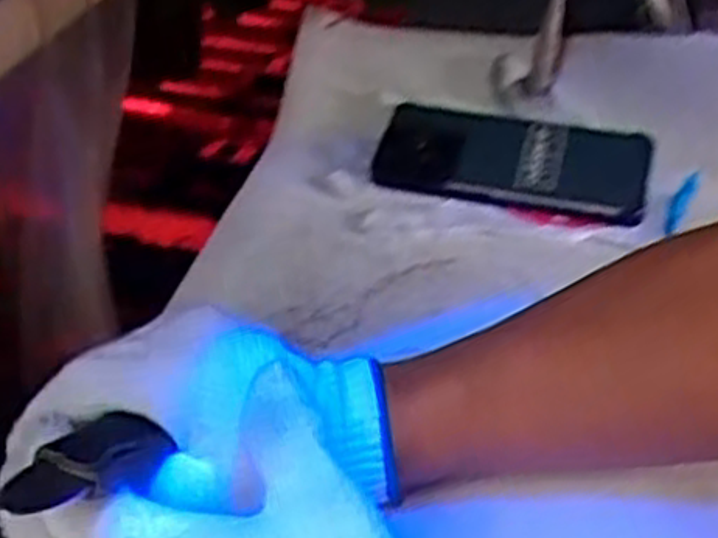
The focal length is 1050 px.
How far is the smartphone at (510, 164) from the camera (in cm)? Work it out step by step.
Edges: (379, 141), (647, 182)
Real size across the line of sight ≈ 16.8 cm
Size in the image = √((647 − 379)² + (182 − 141)²) = 271 px
Depth = focal length × real size ÷ size in the image = 1050 × 16.8 ÷ 271 = 65.1 cm
